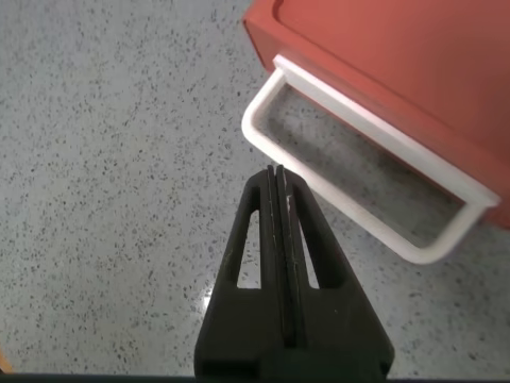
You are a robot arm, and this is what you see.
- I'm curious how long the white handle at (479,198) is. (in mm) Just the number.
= 148
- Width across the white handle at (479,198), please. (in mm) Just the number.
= 55
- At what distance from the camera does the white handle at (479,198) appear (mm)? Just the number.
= 180
